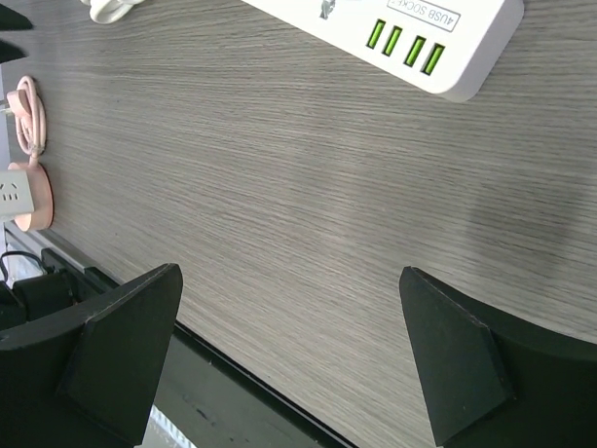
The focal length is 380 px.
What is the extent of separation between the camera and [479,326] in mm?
85

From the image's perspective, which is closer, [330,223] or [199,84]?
[330,223]

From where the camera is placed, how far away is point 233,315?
321 millimetres

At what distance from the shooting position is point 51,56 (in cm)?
47.4

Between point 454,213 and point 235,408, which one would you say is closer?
point 454,213

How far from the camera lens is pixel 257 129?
272mm

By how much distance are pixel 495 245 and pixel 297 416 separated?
0.198 meters

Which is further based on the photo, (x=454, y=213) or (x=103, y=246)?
(x=103, y=246)

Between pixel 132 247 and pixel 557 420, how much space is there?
0.417m

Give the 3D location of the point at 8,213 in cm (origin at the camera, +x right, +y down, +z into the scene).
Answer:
(-38.7, -1.4, 50.0)

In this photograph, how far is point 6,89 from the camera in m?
0.598

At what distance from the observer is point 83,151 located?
0.456 metres

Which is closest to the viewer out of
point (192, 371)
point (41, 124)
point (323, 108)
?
point (323, 108)

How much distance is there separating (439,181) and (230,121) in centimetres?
16.4

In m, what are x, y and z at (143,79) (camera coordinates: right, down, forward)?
(-0.144, -0.134, 0.353)

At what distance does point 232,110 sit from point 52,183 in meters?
0.391

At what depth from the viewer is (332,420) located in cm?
26.8

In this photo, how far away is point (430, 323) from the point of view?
0.114 meters

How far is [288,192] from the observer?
26.3 cm

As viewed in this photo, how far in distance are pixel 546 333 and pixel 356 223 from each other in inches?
6.02

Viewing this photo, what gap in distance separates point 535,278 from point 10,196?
1.948 ft

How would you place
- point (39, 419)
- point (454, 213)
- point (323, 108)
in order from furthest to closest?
point (323, 108) > point (454, 213) > point (39, 419)

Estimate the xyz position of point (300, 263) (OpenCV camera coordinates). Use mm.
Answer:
(1, 27, 265)
